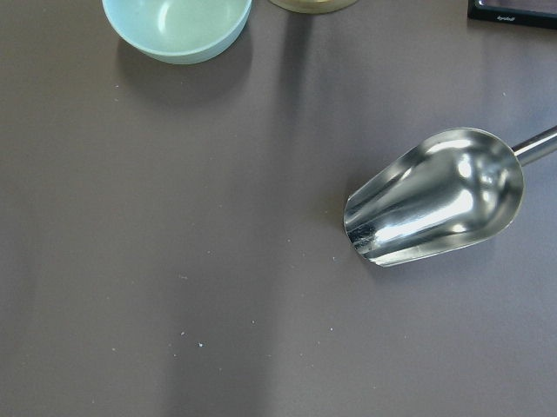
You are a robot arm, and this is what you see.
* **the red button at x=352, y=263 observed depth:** No red button in this image.
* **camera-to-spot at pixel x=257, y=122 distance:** 0.389 meters.
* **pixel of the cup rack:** No cup rack in view.
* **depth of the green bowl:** 0.399 meters.
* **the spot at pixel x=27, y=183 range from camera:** 0.390 meters.
